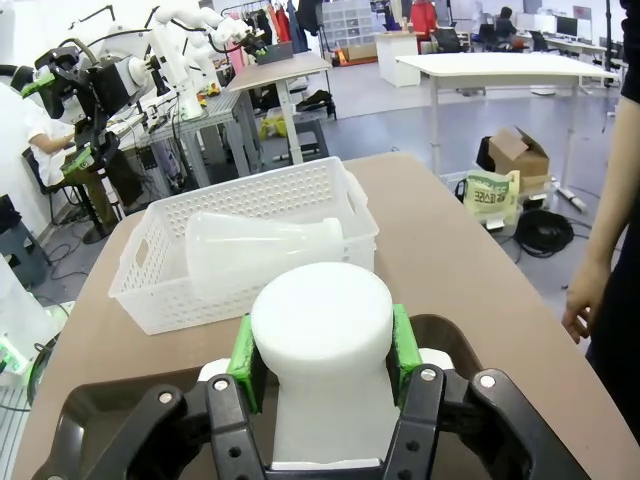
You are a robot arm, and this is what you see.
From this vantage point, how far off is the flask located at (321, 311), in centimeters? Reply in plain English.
The flask located at (321, 311) sits about 12 cm away.
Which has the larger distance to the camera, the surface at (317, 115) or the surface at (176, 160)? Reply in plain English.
That would be the surface at (317, 115).
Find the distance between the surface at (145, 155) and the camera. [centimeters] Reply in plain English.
Depth: 195 cm.
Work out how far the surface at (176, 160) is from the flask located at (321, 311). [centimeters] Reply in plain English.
About 231 cm, straight-line.
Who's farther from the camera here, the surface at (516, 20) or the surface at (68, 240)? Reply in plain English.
My answer is the surface at (516, 20).
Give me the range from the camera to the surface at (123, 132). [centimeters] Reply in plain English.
I'd say 180 cm.
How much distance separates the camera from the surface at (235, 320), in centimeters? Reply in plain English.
Approximately 38 cm.
